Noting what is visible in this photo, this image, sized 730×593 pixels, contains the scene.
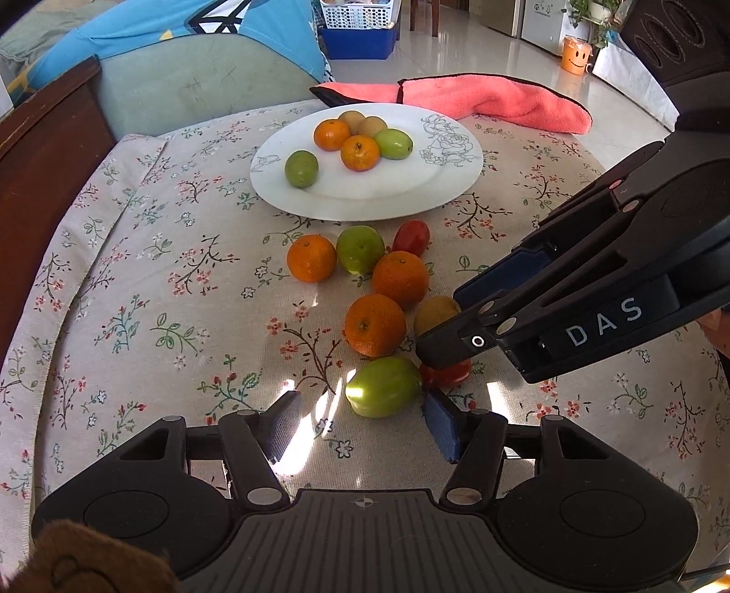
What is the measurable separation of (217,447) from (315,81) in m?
0.47

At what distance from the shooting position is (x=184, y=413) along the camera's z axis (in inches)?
6.65

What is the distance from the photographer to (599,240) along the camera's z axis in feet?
0.28

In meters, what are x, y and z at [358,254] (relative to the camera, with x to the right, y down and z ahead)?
(-0.004, -0.035, 0.193)

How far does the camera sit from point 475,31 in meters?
2.02

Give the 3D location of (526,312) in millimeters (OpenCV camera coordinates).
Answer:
(45, -1, 87)

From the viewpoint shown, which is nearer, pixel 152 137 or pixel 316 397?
pixel 316 397

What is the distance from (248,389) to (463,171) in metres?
0.22

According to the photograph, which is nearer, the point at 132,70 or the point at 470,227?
the point at 470,227

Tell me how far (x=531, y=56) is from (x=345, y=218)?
2572 mm

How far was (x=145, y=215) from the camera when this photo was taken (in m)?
0.27

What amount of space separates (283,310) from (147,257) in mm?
142

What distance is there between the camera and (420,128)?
30.2 cm

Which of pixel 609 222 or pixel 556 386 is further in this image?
pixel 556 386

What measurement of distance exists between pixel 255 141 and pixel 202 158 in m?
0.06

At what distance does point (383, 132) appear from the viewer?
26.2 centimetres

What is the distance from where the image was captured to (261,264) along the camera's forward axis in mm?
223

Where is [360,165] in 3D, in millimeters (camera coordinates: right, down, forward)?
(-4, -123, 261)

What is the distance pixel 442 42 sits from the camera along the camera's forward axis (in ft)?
5.56

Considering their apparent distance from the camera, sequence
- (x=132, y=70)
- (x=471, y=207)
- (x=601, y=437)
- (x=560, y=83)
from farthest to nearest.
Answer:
(x=560, y=83)
(x=132, y=70)
(x=471, y=207)
(x=601, y=437)

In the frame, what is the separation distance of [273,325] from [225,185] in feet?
0.57

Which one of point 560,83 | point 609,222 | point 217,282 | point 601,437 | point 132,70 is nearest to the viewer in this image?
point 609,222

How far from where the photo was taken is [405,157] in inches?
10.61
